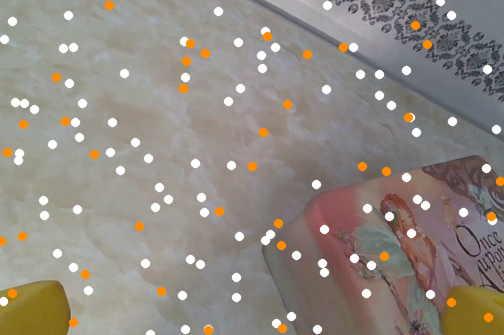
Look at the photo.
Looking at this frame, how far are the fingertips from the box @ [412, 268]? 0.199 meters
